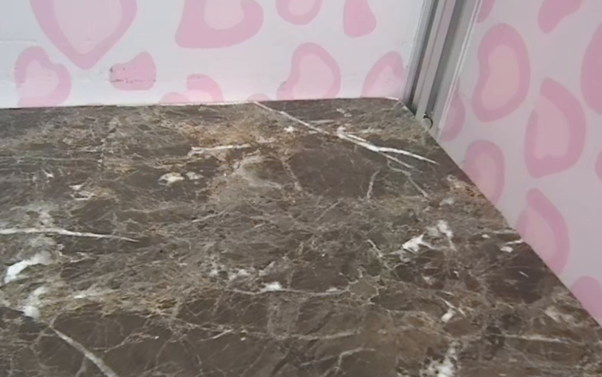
Who's closer to the camera, point <484, 311> or point <233, 367>?
Answer: That would be point <233, 367>.
I want the one farther from the camera, point <257, 63> or point <118, 210>.
Answer: I'd go with point <257, 63>.
Need the closer of point <53, 296> and point <211, 180> to the camera.
Answer: Pretty sure it's point <53, 296>.
Determine the distance from point <257, 63> to point <484, 311>. Answer in mm.
Answer: I'd say 281 mm.
From where this photo was taken, how far away is point <123, 239> in mm?
Answer: Looks like 286 mm.
